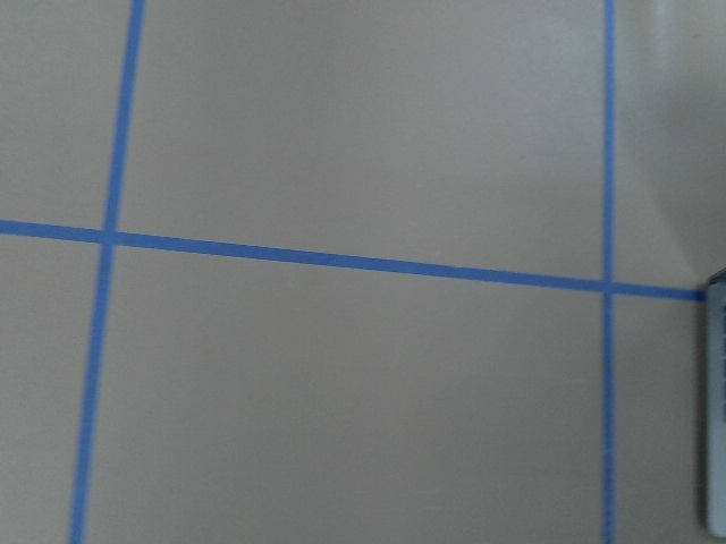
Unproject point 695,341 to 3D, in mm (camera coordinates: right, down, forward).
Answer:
(275, 56, 434)

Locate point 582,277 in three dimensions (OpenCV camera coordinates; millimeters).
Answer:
(178, 2, 426)

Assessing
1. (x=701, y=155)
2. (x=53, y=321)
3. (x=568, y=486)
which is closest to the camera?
(x=53, y=321)

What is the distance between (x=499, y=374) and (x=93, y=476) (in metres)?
0.304

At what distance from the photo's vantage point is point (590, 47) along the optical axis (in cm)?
44.4

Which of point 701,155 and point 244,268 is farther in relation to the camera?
point 701,155

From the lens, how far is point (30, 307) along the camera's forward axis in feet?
1.217

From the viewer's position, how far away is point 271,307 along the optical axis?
15.43 inches

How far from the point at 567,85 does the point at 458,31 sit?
102 millimetres

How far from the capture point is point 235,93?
15.84 inches

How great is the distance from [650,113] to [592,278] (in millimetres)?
153

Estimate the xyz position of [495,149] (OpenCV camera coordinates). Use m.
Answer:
(0.107, -0.101, 0.426)

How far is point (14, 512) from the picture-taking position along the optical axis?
359 millimetres

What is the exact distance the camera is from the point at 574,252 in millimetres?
427

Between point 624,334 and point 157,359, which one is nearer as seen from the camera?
point 157,359

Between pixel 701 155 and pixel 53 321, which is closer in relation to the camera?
pixel 53 321

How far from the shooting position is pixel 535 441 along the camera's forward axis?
0.408 metres

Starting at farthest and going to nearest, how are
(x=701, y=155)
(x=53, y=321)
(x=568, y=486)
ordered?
(x=701, y=155) → (x=568, y=486) → (x=53, y=321)

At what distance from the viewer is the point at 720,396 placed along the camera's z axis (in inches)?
16.79

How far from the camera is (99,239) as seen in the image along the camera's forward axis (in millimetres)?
380

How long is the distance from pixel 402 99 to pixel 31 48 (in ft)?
0.917

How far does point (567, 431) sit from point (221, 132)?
1.160ft

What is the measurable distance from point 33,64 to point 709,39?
0.555 metres
